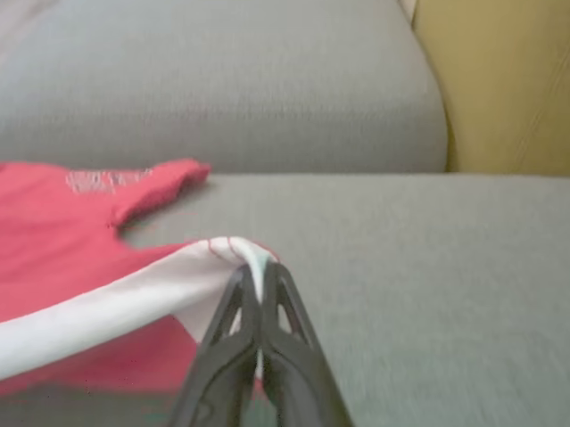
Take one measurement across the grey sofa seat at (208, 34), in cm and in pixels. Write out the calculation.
Physical size ≈ 49.5 cm
Endpoints: (30, 34), (412, 34)
Size in the image = 412 − 30 = 382 px
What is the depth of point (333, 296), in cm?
23.5
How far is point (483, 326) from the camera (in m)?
0.221
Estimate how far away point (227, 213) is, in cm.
29.1
